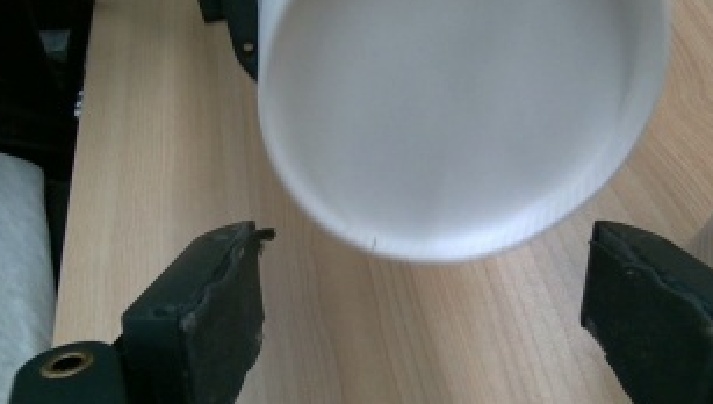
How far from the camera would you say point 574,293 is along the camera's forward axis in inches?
7.27

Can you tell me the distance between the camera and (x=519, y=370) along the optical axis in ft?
0.569

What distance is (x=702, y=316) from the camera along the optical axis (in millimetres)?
65

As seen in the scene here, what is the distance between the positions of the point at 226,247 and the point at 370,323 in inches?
4.53

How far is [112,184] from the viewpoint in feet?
0.846

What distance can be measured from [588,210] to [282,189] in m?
0.135

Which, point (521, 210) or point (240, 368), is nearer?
point (240, 368)

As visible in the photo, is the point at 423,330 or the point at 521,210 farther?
the point at 423,330

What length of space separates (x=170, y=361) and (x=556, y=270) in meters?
0.161

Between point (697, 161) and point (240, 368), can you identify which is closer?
point (240, 368)

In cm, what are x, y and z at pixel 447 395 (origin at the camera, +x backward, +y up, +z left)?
(-17.3, -6.8, -3.2)

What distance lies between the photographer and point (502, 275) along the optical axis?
194 millimetres

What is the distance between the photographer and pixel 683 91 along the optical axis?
226mm

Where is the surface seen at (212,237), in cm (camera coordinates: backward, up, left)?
(-9.4, -0.7, 2.6)

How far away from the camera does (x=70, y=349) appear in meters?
0.069

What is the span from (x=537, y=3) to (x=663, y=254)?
49mm

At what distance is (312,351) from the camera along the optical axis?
191 mm

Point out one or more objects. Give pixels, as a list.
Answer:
- flowered paper cup [461,98]
